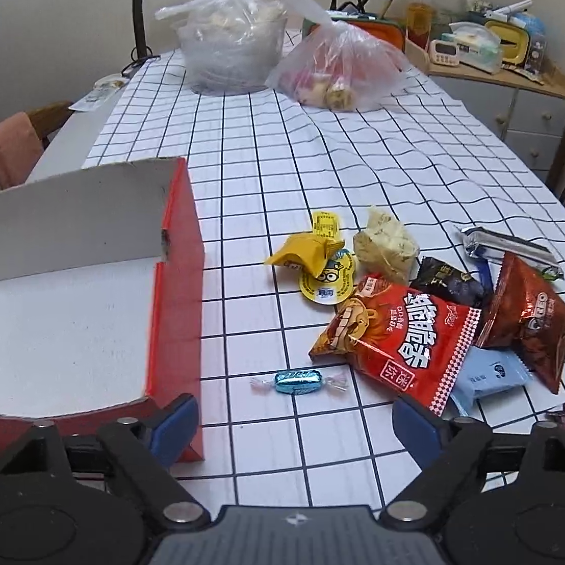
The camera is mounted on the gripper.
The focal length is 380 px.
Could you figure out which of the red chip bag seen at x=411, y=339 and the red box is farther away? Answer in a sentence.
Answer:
When the red chip bag seen at x=411, y=339 and the red box are compared by camera distance, the farther is the red box.
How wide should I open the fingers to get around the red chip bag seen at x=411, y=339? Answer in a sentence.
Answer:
The red chip bag seen at x=411, y=339 is roughly 10.4 cm across.
